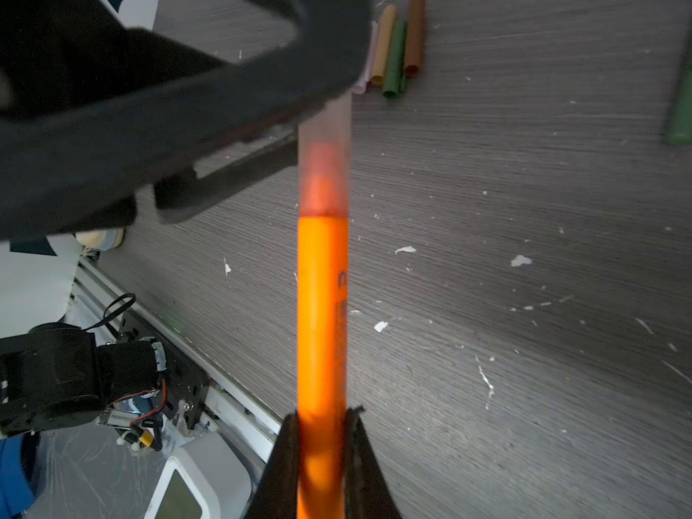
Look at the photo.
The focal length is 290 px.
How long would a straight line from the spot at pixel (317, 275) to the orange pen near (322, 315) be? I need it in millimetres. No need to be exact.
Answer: 10 millimeters
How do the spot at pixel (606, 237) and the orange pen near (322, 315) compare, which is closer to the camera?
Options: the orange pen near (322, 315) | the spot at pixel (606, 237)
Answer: the orange pen near (322, 315)
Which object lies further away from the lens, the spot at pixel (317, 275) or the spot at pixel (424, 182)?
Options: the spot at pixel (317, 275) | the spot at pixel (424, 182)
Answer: the spot at pixel (424, 182)
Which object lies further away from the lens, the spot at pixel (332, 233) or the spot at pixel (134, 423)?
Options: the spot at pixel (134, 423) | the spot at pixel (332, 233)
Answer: the spot at pixel (134, 423)
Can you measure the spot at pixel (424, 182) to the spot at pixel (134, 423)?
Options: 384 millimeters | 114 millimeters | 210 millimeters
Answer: 384 millimeters
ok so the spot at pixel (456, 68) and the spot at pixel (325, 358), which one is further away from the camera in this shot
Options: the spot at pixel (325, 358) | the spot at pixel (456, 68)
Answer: the spot at pixel (456, 68)
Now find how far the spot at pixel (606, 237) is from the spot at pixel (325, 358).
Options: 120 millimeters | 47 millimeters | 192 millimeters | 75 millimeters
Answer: 192 millimeters
